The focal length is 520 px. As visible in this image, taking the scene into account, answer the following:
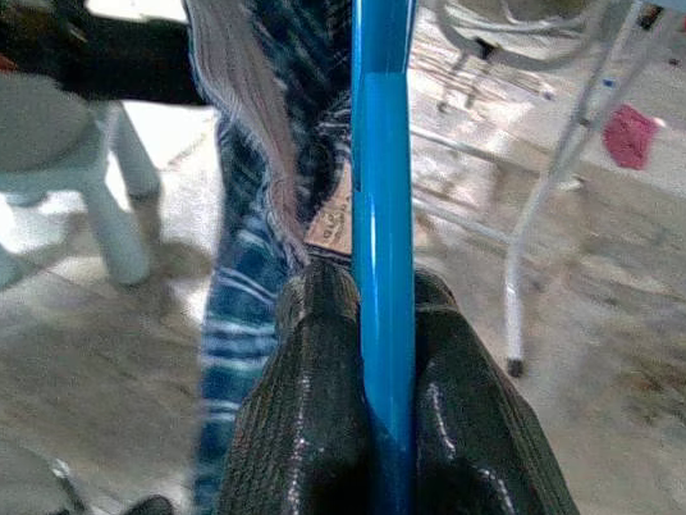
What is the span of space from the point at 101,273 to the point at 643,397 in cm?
104.6

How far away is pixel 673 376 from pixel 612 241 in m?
0.321

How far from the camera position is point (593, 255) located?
114.8 cm

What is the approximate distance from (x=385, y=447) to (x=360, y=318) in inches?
0.77

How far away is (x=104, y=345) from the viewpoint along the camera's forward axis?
92.6 centimetres

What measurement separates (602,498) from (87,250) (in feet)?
3.421

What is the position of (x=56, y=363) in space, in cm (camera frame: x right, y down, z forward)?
(-50.8, 18.8, 89.8)

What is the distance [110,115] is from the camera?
36.44 inches

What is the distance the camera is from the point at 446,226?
1162mm

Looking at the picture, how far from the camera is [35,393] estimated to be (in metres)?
0.866

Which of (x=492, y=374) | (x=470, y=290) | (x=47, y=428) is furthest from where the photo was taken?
(x=470, y=290)

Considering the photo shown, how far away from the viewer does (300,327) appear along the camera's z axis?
72mm

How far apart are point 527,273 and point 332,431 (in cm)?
111.3

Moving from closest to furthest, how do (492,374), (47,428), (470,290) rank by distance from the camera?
(492,374), (47,428), (470,290)

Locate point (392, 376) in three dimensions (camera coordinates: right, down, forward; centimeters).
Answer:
(0.6, 1.5, 6.4)

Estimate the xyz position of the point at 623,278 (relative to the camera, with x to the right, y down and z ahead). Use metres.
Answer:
(0.590, 0.045, 1.118)

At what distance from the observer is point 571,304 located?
3.485 ft

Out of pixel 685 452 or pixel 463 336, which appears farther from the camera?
pixel 685 452

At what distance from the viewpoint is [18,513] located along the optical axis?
393 mm

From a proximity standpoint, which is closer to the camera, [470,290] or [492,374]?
[492,374]

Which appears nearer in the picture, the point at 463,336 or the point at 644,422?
the point at 463,336

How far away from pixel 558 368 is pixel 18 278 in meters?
1.045

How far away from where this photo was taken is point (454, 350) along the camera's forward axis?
0.223 ft
